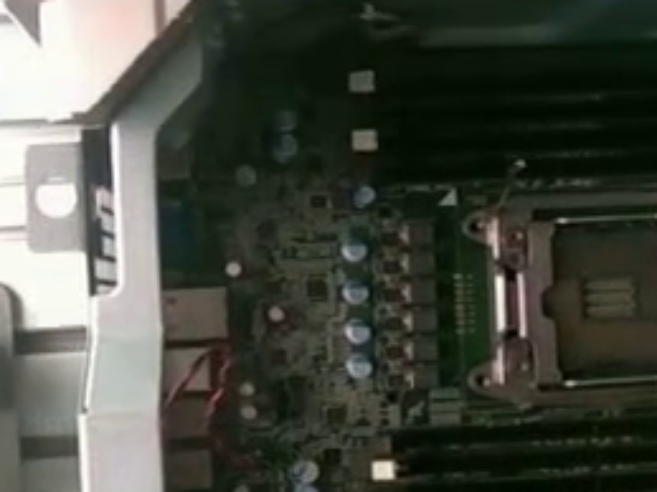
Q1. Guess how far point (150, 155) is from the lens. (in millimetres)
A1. 225 mm.

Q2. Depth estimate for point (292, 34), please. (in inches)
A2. 13 in.

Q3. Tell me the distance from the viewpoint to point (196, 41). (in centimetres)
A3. 23 cm.

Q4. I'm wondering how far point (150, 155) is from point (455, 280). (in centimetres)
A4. 17 cm.

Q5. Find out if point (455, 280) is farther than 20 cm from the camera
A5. Yes.

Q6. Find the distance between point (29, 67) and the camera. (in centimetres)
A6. 38 cm.

